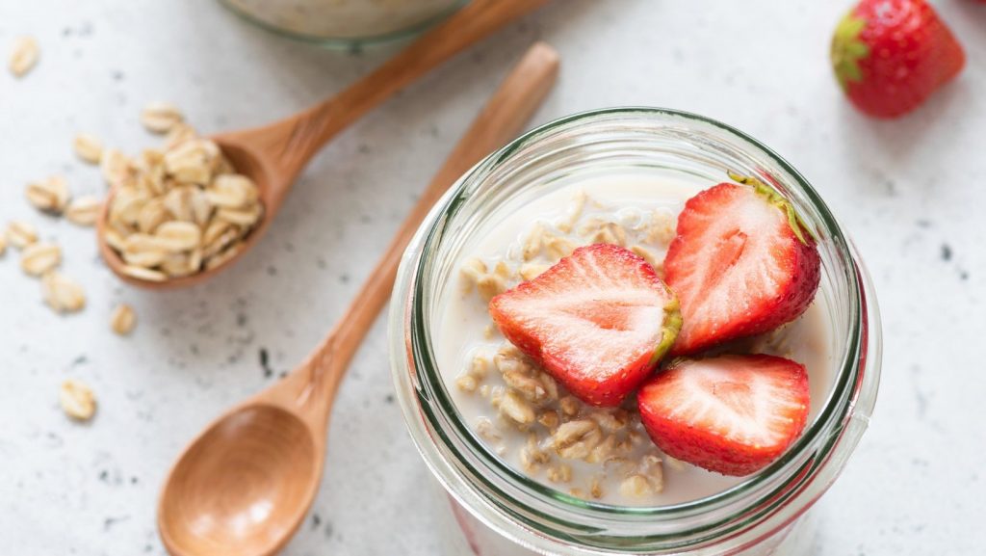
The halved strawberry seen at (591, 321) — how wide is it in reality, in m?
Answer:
0.029 m
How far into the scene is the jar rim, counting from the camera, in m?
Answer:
0.298 m
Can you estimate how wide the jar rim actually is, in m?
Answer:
0.084 m
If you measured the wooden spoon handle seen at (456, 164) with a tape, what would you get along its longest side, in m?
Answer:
0.104 m
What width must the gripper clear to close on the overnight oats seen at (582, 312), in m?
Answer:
0.071 m
